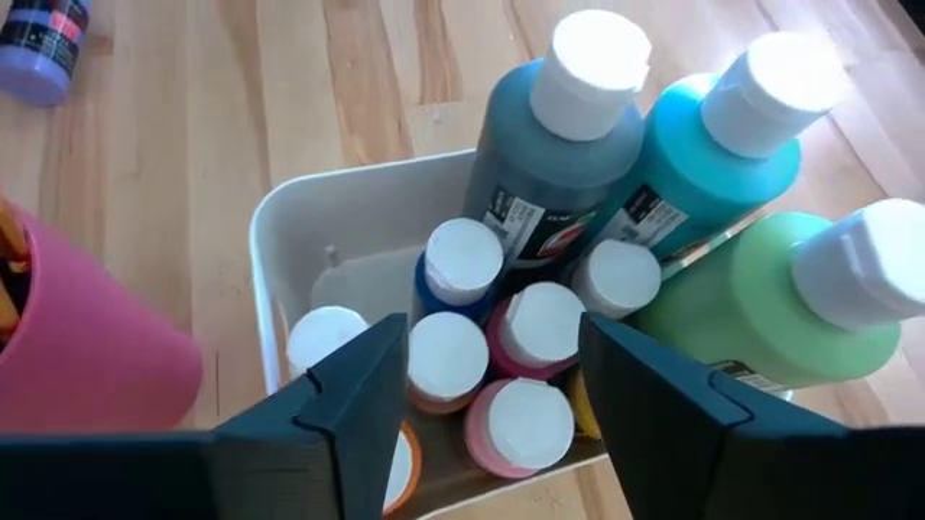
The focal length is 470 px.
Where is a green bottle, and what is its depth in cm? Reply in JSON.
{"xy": [788, 312], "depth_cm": 12.5}
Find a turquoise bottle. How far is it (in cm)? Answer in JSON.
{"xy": [717, 159], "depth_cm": 14.1}
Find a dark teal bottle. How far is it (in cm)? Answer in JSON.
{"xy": [557, 159], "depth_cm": 13.7}
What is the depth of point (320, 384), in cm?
7.0
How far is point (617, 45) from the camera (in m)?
0.122
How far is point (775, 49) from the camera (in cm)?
12.7
